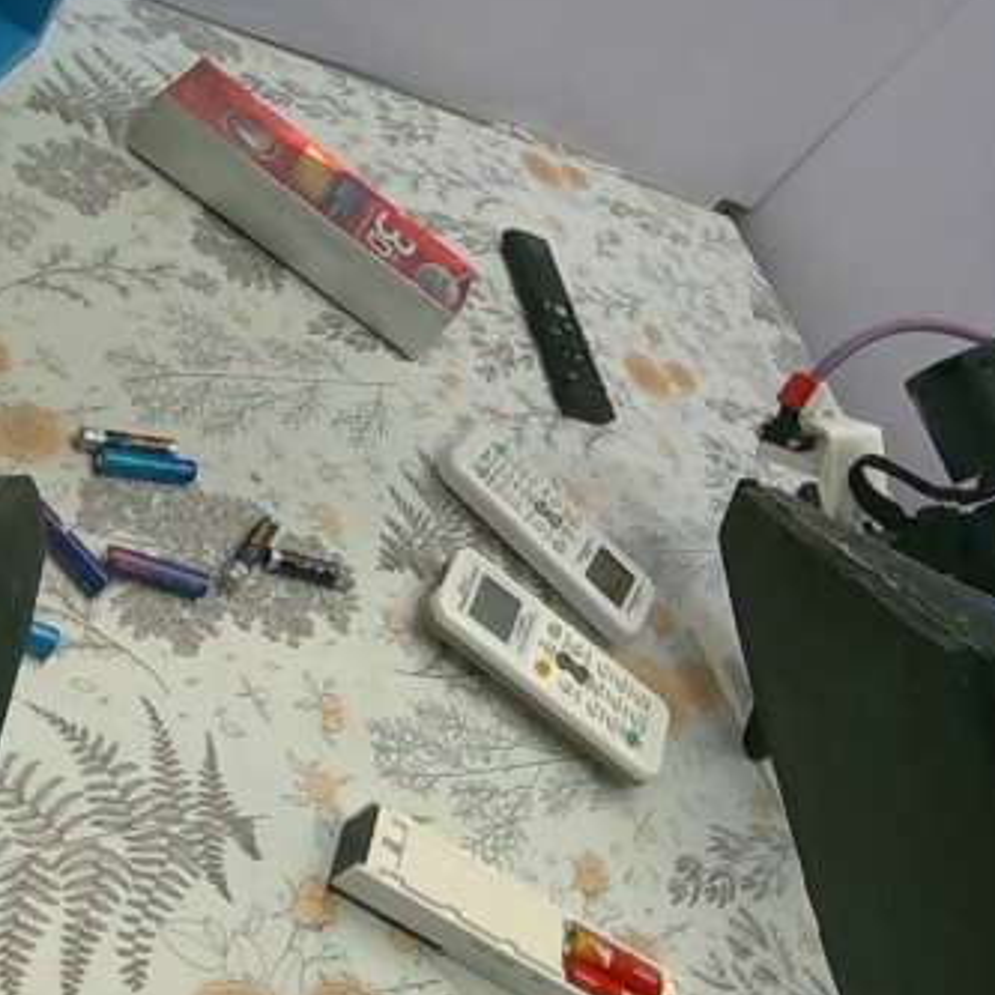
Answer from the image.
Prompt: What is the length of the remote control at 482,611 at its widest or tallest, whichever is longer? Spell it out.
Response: Five inches.

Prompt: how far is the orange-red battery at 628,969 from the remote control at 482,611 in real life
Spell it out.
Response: Six inches.

